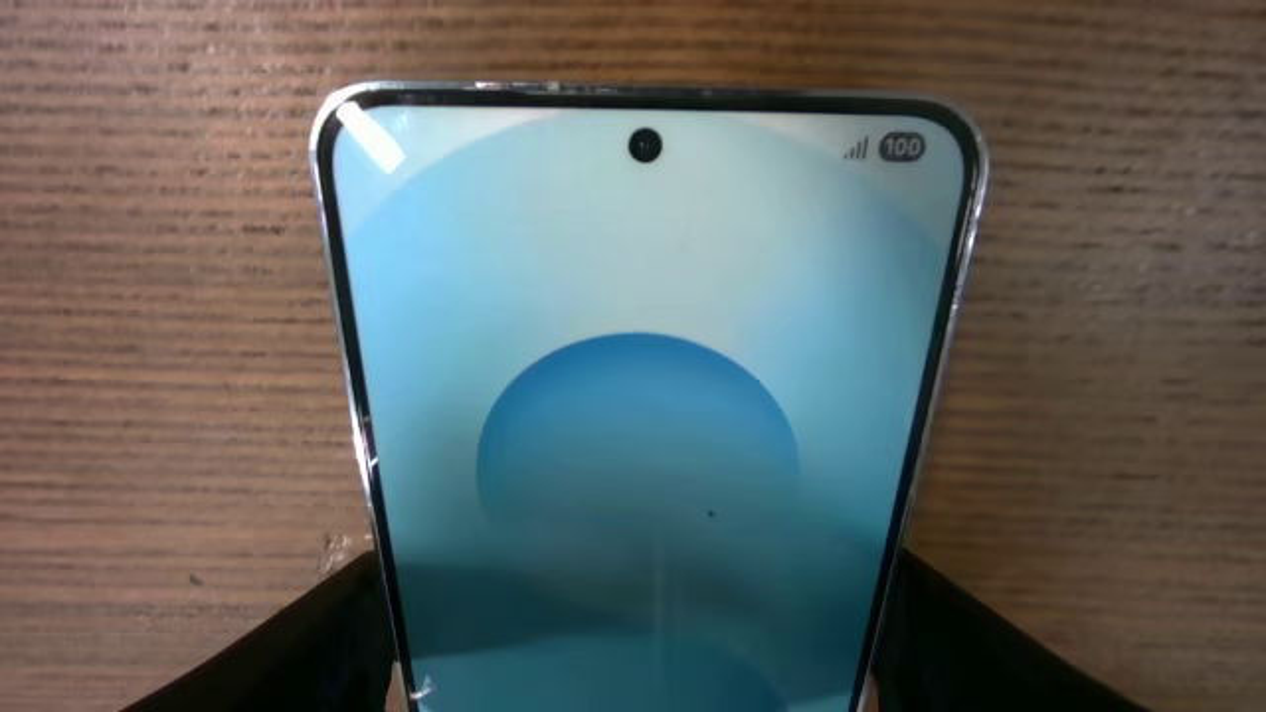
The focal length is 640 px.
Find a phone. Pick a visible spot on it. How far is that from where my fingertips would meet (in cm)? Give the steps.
Where the fingertips would meet: at (628, 584), depth ≈ 9.5 cm
Phone: at (647, 267), depth ≈ 7.2 cm
Ahead = object depth − fingertip depth = 7.2 − 9.5 = -2.3 cm
Right of the fingertips ≈ 0.2 cm
Down from the fingertips ≈ -4.4 cm
Distance = √(ahead² + right² + down²) = √((-2.3)² + 0.2² + (-4.4)²) = 5.0 cm
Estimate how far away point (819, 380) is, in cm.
7.7
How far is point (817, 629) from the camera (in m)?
0.091
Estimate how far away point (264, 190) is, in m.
0.078
